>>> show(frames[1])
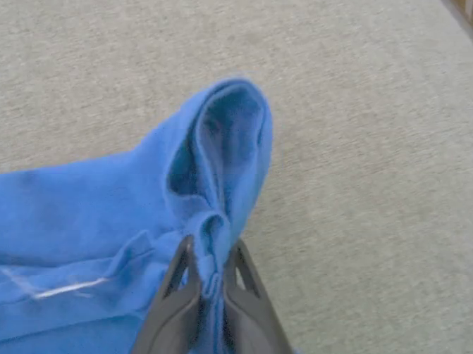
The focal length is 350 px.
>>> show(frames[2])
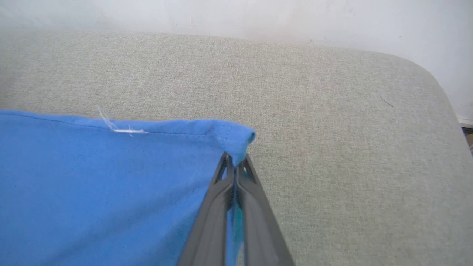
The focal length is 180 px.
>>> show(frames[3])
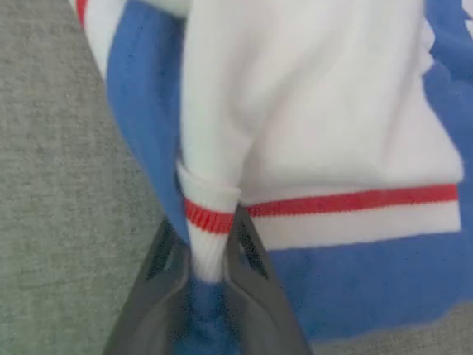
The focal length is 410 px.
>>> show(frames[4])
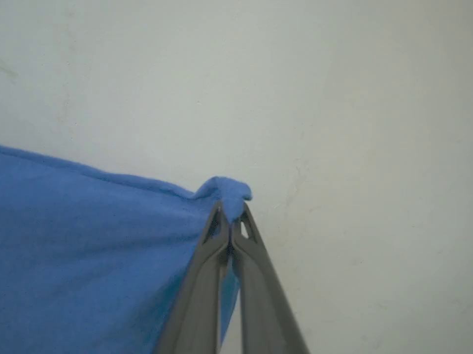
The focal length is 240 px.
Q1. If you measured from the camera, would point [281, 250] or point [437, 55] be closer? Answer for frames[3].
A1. point [281, 250]

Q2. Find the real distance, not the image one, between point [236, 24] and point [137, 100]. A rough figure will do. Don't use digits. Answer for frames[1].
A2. seven centimetres

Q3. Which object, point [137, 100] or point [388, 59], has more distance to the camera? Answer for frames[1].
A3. point [388, 59]

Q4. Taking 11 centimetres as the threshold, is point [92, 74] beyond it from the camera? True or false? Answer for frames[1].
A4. true

